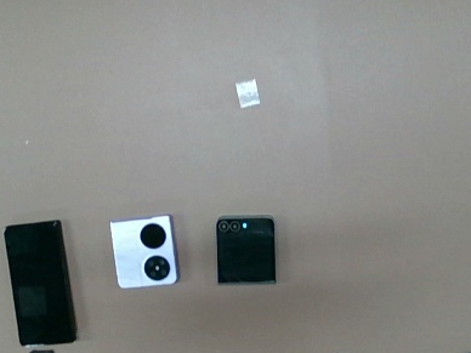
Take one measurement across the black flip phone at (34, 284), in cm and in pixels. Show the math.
Real size ≈ 7.2 cm
Edge pixels: (13, 287), (68, 280)
Size in pixels = √((68 - 13)² + (287 - 280)²) = 55 px
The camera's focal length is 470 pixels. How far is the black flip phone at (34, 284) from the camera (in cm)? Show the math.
Distance = focal length × real size / size in pixels = 470 × 7.2 / 55 = 61.5 cm
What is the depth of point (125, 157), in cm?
57.9
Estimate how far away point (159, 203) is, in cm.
58.3
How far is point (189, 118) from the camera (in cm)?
57.1
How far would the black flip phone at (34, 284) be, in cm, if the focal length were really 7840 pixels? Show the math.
Distance = focal length × real size / size in pixels = 7840 × 7.2 / 55 = 1026.3 cm
